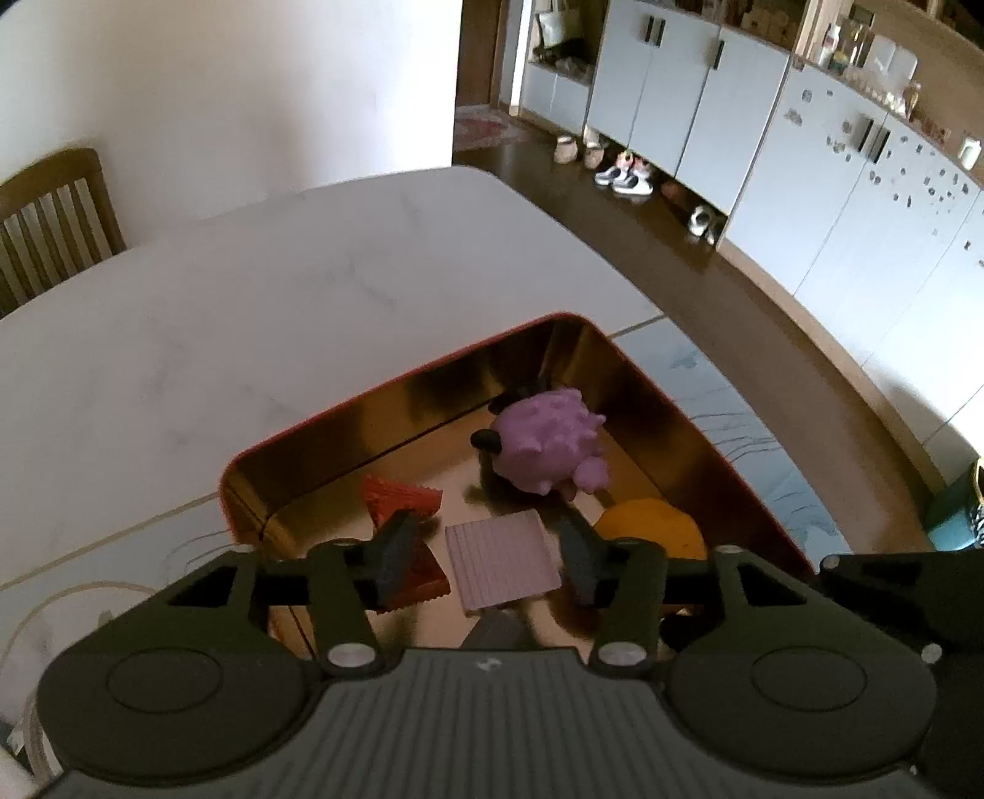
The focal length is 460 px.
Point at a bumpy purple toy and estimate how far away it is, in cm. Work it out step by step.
Position in the image: (541, 442)
Endpoints: (493, 464), (597, 432)
Size in the image = sqrt((597 - 493)^2 + (464 - 432)^2) = 109 px
Actual size: about 4.6 cm
Distance from the camera = focal length * actual size / size in the image = 460 * 4.6 / 109 = 19.4 cm
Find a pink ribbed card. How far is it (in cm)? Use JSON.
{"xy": [500, 556], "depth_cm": 19.3}
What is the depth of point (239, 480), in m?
0.159
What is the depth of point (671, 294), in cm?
155.5
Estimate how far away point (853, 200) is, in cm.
110.5
